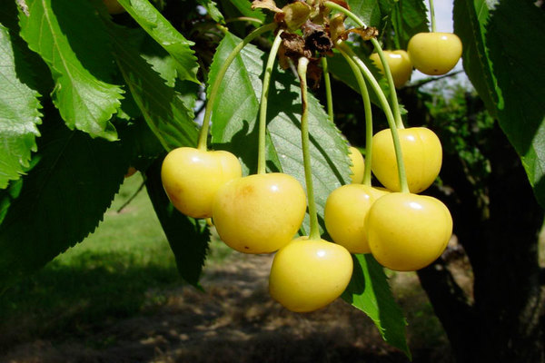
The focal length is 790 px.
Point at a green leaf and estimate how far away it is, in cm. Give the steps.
Location: (280, 122)
Opposite edges: (213, 63), (338, 186)
Size in pixels = √((338 − 213)² + (186 − 63)²) = 175 px
Real size ≈ 4.9 cm
Depth = focal length × real size ÷ size in pixels = 790 × 4.9 ÷ 175 = 22.1 cm
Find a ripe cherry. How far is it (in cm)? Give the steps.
Location: (259, 211)
Opposite edges: (215, 226), (305, 196)
Size in pixels = √((305 − 215)² + (226 − 196)²) = 95 px
Real size ≈ 2.1 cm
Depth = focal length × real size ÷ size in pixels = 790 × 2.1 ÷ 95 = 17.5 cm
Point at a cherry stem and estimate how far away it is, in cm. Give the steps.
Location: (306, 148)
Opposite edges: (301, 57), (313, 239)
Size in pixels = √((313 − 301)² + (239 − 57)²) = 182 px
Real size ≈ 4.2 cm
Depth = focal length × real size ÷ size in pixels = 790 × 4.2 ÷ 182 = 18.2 cm
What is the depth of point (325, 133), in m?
0.22
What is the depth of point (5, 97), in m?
0.18
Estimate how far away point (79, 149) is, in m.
0.23
